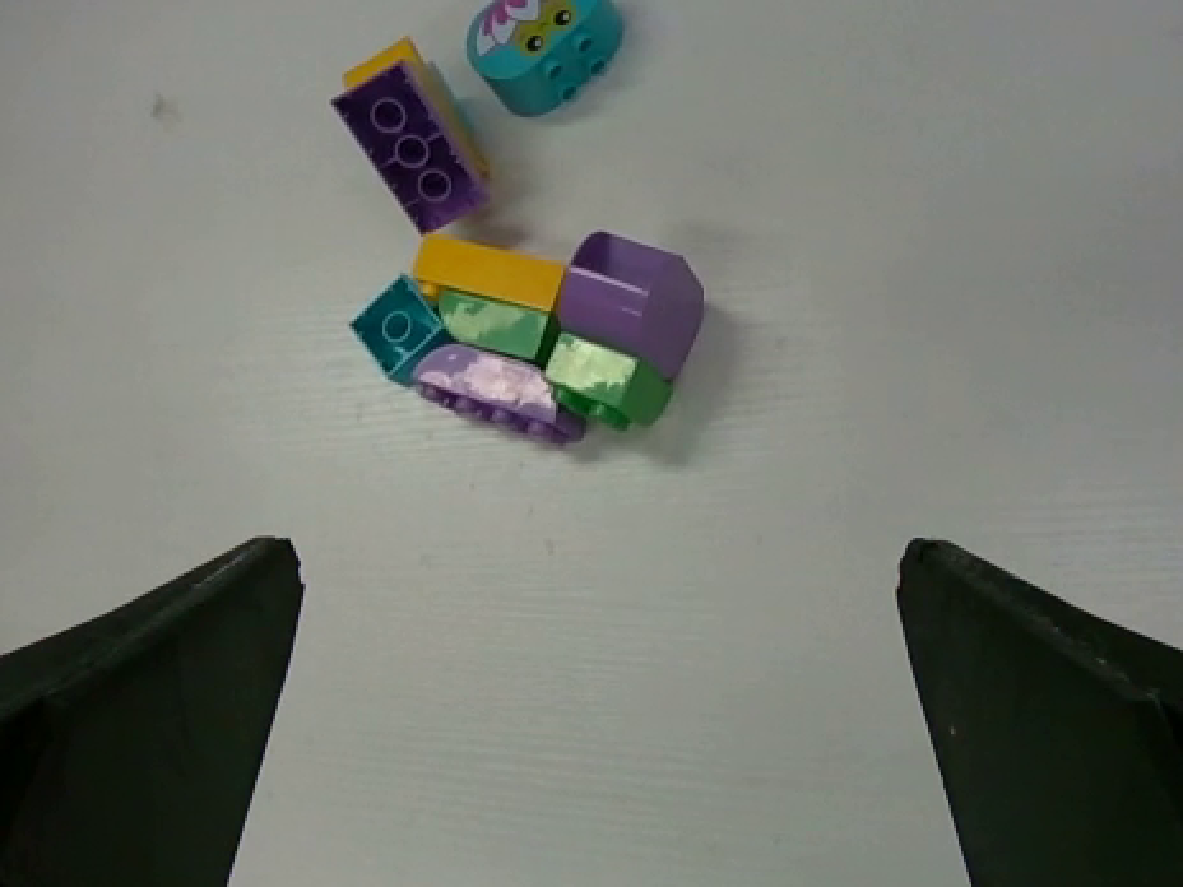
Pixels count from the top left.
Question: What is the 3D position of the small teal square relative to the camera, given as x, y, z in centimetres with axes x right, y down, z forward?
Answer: (-7.8, -3.5, 41.2)

